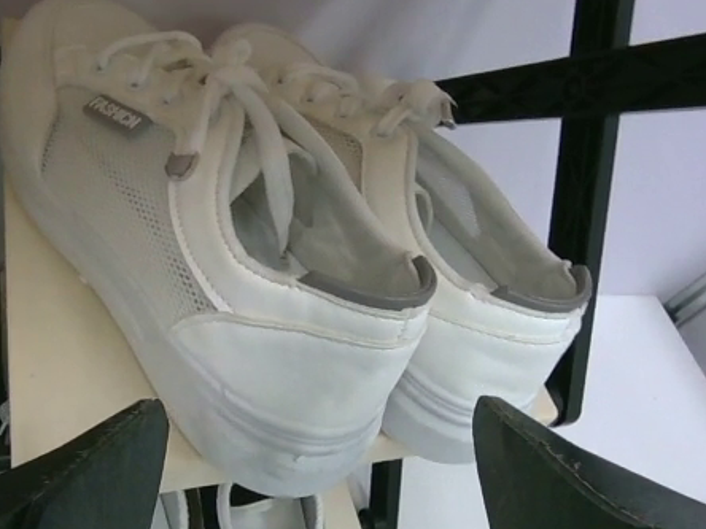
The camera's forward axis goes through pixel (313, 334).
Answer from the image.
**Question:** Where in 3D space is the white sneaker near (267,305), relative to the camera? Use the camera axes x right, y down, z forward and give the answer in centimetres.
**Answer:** (-1.3, -0.8, 17.4)

